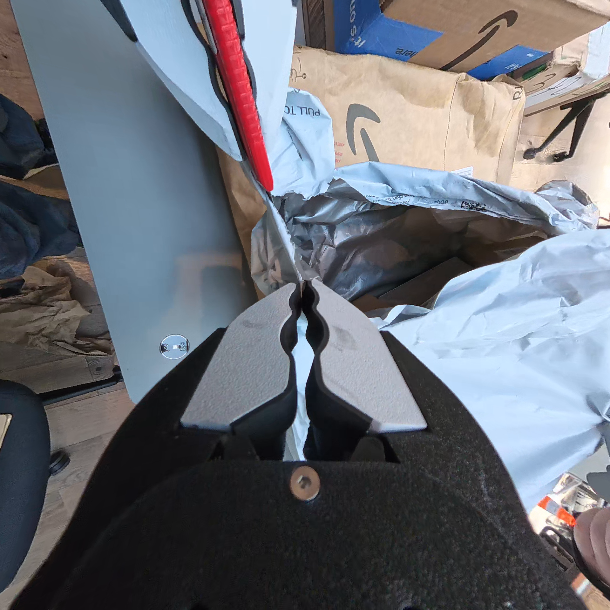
Camera distance of the spot at pixel (137, 313), in cm? No need to be exact. Answer: roughly 31 cm
How far into the scene is the spot at pixel (296, 366), counting from the camera, in cm? No need to be exact. Answer: roughly 16 cm
Which one is less deep in the scene, the spot at pixel (604, 182) or the spot at pixel (417, 233)? Answer: the spot at pixel (417, 233)
Is distance camera to the spot at pixel (184, 296) smaller than 17 cm? Answer yes or no. Answer: no
Give the depth of the spot at pixel (405, 162) relative to the camera. [cm] No need to be exact. Answer: roughly 35 cm
Has the spot at pixel (248, 246) got more than 20 cm of space between it and the camera? Answer yes or no. Answer: yes
